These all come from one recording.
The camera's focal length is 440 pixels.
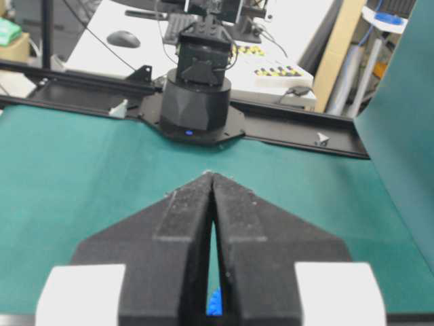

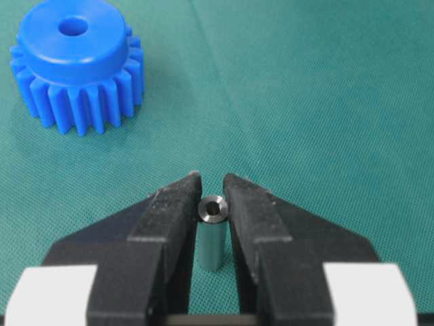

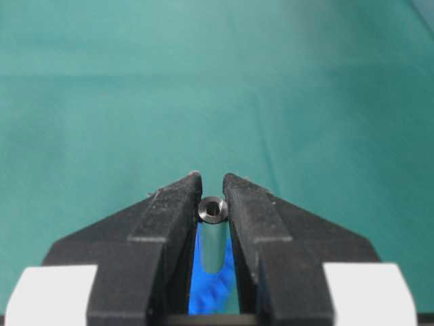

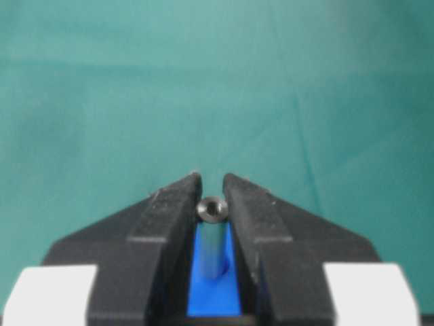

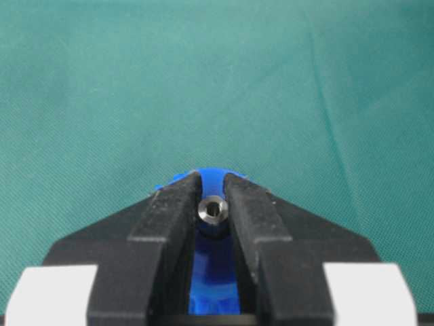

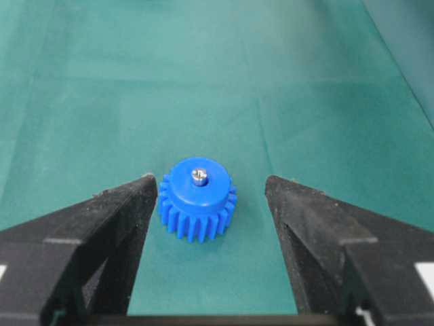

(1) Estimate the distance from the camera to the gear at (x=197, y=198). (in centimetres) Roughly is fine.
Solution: Approximately 34 centimetres.
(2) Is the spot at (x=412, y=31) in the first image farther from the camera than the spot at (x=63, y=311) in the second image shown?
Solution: Yes.
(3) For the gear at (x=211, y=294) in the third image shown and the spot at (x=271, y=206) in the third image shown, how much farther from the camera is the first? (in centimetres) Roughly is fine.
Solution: Approximately 12 centimetres.
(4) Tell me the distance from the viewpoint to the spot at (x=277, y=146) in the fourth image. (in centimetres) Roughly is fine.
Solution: Approximately 30 centimetres.
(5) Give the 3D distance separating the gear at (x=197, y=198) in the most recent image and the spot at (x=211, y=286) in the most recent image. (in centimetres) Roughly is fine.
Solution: Approximately 7 centimetres.
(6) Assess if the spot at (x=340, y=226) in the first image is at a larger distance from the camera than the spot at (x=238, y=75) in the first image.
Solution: No.
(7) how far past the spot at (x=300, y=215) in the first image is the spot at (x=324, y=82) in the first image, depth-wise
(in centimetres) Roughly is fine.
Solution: Approximately 175 centimetres.
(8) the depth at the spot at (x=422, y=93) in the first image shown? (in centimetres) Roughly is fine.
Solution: Approximately 61 centimetres.
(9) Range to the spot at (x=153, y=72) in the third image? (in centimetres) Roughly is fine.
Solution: Approximately 37 centimetres.
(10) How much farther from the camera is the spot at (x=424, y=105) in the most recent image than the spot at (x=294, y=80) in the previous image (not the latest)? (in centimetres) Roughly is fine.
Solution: 25 centimetres.
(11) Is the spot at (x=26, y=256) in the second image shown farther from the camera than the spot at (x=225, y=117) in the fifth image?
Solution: No.
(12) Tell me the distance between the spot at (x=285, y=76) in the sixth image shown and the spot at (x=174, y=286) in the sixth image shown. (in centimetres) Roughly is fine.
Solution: Approximately 30 centimetres.
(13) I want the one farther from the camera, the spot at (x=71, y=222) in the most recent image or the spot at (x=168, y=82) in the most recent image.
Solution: The spot at (x=168, y=82) in the most recent image.
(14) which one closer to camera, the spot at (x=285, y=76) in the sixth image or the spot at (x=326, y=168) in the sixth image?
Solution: The spot at (x=326, y=168) in the sixth image.
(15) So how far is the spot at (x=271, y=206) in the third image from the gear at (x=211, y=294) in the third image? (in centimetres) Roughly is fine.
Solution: Approximately 13 centimetres.
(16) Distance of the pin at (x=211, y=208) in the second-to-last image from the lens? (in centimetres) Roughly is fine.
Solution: Approximately 16 centimetres.
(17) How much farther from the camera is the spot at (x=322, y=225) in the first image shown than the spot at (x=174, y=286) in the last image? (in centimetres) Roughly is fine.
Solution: 29 centimetres.
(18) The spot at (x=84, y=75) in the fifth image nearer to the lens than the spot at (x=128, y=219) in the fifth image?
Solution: No.
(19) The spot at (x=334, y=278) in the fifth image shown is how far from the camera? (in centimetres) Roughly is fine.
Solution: Approximately 7 centimetres.
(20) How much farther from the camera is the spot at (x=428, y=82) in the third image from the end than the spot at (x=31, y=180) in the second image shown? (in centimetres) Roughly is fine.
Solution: 14 centimetres.
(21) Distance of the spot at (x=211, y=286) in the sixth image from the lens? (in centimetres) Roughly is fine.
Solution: Approximately 34 centimetres.
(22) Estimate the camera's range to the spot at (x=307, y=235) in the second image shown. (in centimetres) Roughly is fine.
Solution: Approximately 9 centimetres.
